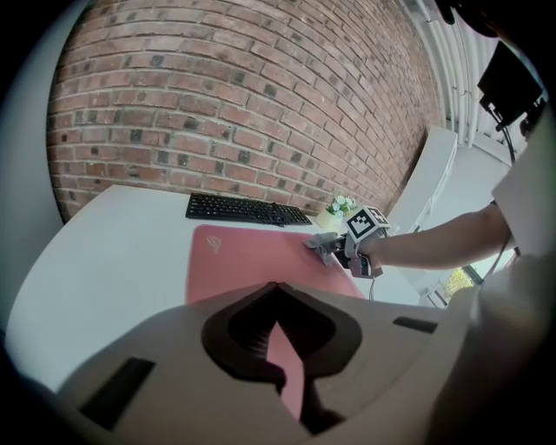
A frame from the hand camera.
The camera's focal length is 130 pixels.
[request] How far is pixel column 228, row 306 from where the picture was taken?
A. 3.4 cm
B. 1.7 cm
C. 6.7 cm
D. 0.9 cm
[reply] C. 6.7 cm
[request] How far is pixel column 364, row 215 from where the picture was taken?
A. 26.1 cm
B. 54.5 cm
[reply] A. 26.1 cm
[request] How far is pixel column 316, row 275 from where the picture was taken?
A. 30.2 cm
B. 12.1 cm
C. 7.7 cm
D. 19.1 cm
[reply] A. 30.2 cm
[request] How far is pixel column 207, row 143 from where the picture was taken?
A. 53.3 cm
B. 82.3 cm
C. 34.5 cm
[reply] C. 34.5 cm
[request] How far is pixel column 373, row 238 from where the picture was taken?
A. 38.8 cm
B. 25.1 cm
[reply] B. 25.1 cm
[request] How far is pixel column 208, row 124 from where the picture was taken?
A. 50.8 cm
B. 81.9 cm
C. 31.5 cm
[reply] C. 31.5 cm
